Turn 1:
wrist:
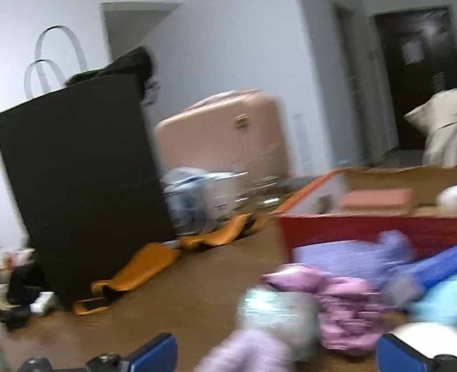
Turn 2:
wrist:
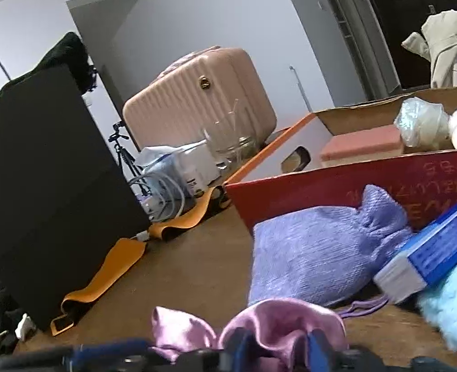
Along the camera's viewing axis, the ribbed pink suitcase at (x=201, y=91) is 646 millimeters out.
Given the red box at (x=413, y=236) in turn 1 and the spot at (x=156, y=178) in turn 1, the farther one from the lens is the spot at (x=156, y=178) in turn 1.
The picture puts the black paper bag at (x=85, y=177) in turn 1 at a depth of 492 millimeters.
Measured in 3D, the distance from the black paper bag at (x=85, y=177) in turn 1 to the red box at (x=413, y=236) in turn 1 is 457 millimeters.
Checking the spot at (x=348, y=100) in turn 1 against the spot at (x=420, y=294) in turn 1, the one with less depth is the spot at (x=420, y=294) in turn 1.
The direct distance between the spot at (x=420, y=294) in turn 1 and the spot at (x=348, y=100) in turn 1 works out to 3468 millimeters.
